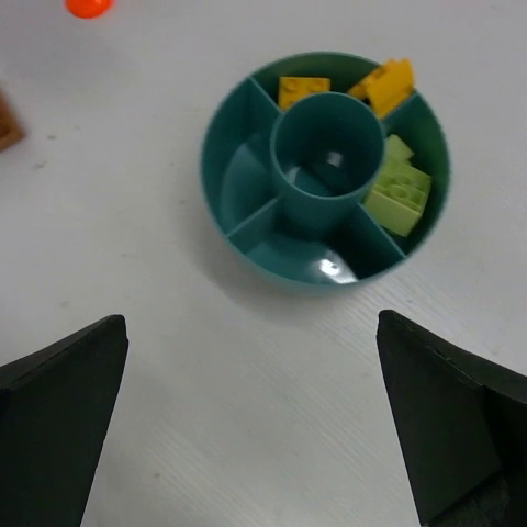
Tell me which way, left or right, the TCP should go for the small green brick at x=397, y=200.
Answer:
Should be right.
How far forward until the jaws are level with the small green brick at x=397, y=200? Answer in mm.
Answer:
114 mm more.
